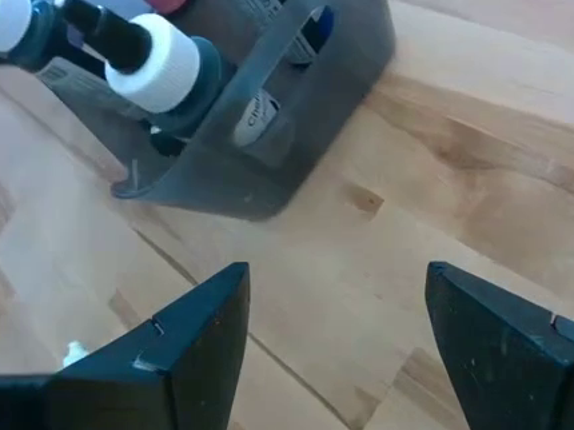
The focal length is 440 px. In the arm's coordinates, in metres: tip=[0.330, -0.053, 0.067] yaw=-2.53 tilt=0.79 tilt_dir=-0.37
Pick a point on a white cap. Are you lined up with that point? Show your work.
White cap: at (155, 87)
Where the gripper would land if it went straight down: (427, 303)
Error right in the image ≈ -0.065 m
Error up in the image ≈ 0.069 m
Image right, in the arm's axes = (cos(yaw), sin(yaw)) = (cos(-2.53), sin(-2.53)) = (-0.819, -0.574)
Image up, in the arm's axes = (-sin(yaw), cos(yaw)) = (0.574, -0.819)
Move = error right × image right + error up × image up = -0.065 × (-0.819, -0.574) + 0.069 × (0.574, -0.819) = (0.093, -0.019) m
Target = tip + move = (0.330, -0.053) + (0.093, -0.019) = (0.423, -0.072) m
Length of the move = √(0.093² + (-0.019)²) = 0.095 m
Lined up (within 0.02 m)? 0.095 ≥ 0.02, so no
